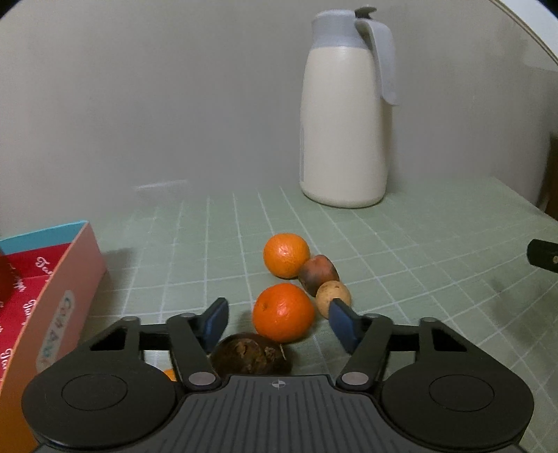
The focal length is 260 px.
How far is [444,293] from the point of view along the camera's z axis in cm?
19.2

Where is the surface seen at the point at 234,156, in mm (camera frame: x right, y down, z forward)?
(-74, -137, 397)

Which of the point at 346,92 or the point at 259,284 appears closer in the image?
the point at 259,284

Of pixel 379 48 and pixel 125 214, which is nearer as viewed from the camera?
pixel 379 48

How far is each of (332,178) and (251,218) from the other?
113 mm

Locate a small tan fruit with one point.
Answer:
[331, 296]

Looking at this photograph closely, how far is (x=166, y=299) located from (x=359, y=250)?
18.8 centimetres

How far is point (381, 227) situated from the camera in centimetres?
29.0

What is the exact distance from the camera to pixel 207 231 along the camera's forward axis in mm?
292

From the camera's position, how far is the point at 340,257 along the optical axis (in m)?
0.24

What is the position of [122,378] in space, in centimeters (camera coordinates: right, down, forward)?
(-4.2, 3.7, 5.3)

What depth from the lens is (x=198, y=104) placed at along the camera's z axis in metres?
0.34

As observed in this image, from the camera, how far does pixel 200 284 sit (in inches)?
8.44

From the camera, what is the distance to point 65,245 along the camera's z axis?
0.654ft

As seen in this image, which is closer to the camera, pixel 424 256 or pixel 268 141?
pixel 424 256

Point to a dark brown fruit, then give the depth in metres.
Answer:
[252,355], 0.126 metres

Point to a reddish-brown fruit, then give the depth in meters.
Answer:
(318, 273), 0.185 meters

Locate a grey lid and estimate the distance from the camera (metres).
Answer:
(338,32), 0.222 metres

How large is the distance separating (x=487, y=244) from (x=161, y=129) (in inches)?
19.50

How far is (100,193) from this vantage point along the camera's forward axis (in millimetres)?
373

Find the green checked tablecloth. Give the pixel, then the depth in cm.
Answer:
(401, 265), 23.0 cm

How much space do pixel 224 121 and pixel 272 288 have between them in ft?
1.02
